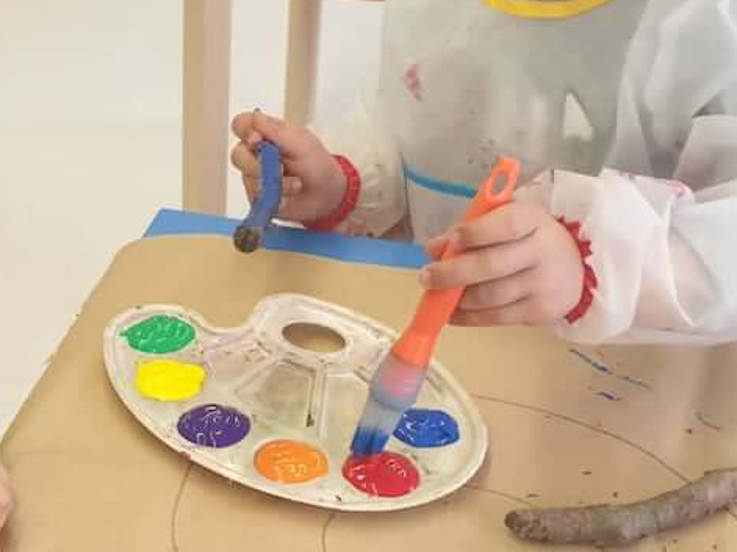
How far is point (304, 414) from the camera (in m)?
0.655
